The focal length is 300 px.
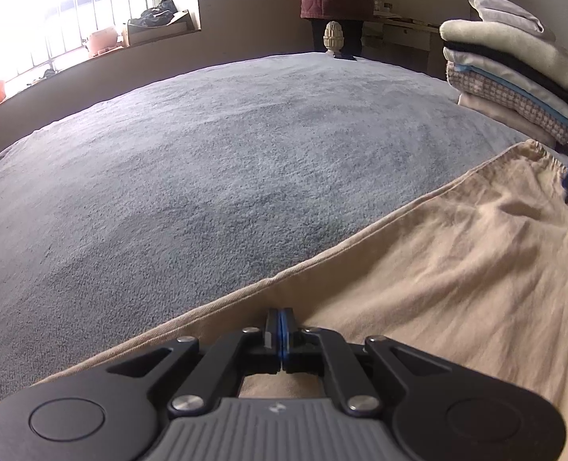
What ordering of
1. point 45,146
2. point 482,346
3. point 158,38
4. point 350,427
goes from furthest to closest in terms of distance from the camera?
point 158,38 > point 45,146 > point 482,346 > point 350,427

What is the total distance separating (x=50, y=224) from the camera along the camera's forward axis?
0.223 m

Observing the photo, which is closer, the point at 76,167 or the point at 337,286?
the point at 337,286

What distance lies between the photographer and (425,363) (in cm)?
7.2

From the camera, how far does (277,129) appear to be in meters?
0.338

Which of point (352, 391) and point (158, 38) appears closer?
point (352, 391)

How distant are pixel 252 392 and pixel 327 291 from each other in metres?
0.071

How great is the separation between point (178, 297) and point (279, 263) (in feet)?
0.208

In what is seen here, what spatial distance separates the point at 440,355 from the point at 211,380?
0.123 metres

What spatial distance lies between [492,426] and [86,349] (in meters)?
0.181

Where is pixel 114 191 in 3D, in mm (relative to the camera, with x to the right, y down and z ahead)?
(-163, -39, 252)

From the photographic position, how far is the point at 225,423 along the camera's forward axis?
0.050 metres

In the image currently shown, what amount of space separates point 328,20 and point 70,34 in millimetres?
1544

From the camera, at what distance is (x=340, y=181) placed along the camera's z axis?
25.1 cm

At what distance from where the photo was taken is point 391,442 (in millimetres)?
45

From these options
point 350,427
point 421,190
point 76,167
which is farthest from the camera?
point 76,167

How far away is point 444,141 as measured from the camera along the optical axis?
1.076ft

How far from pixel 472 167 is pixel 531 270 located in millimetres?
155

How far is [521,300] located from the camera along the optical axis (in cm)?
14.9

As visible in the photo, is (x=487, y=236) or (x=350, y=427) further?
(x=487, y=236)

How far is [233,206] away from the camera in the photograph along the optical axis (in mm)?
223

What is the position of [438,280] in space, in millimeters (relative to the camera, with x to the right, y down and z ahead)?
(97, 30, 165)

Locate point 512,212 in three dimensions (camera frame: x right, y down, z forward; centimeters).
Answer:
(21.4, -2.1, 21.7)
